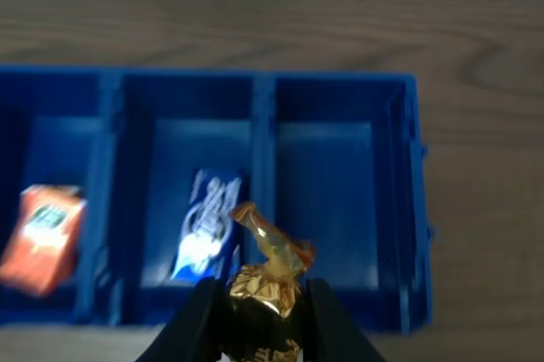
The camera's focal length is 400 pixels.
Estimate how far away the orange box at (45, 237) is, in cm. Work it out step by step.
True size ≈ 7.0 cm
Opposite edges: (27, 291), (62, 188)
Size in the image = √((62 − 27)² + (291 − 188)²) = 109 px
Depth = focal length × true size ÷ size in the image = 400 × 7.0 ÷ 109 = 25.7 cm
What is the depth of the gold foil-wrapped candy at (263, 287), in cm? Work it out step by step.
True size ≈ 1.5 cm
Opposite edges: (230, 285), (300, 290)
Size in the image = √((300 − 230)² + (290 − 285)²) = 70 px
Depth = focal length × true size ÷ size in the image = 400 × 1.5 ÷ 70 = 8.6 cm
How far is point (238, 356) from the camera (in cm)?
7.0
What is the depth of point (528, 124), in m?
0.347
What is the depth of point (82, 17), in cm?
35.8
